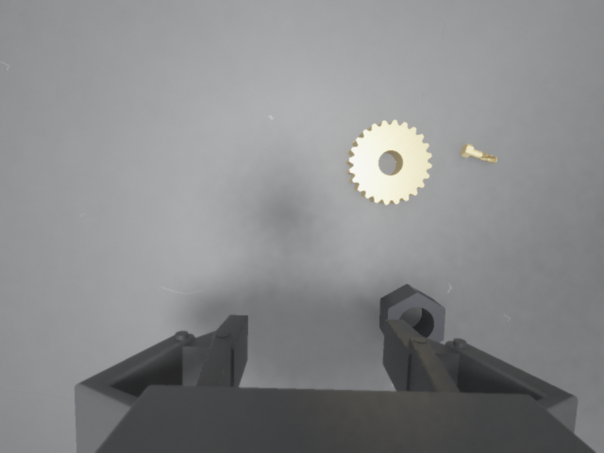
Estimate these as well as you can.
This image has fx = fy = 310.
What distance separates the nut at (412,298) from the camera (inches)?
~8.1in

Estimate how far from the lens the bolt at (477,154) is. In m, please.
~0.209m

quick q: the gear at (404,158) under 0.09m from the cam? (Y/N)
N

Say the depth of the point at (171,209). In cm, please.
~21.6cm

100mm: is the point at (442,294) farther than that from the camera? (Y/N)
Y

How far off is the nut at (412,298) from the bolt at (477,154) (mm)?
~107mm

